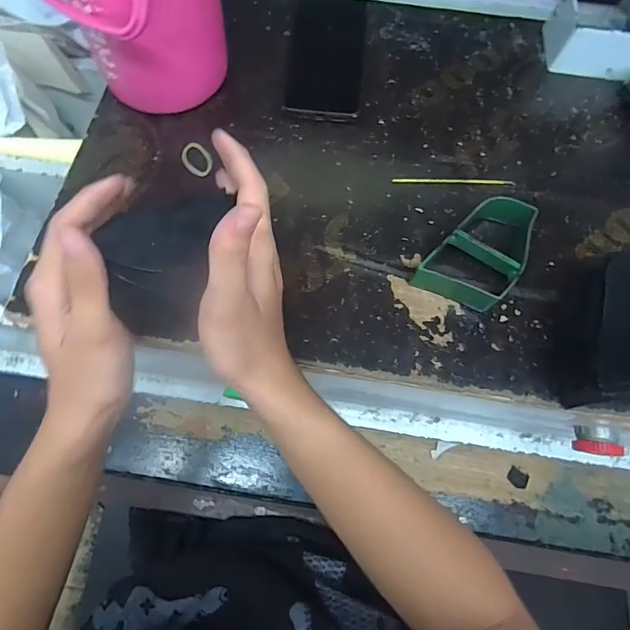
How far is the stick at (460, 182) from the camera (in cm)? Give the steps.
Edge pixels: (391, 181), (513, 182)
True span ~ 10.8 cm
Apparent span = sqrt((513 - 391)**2 + (182 - 181)**2) = 122 px
Focal length ~ 440 px
Distance from the camera = focal length * true span / apparent span = 440 * 10.8 / 122 = 39.0 cm
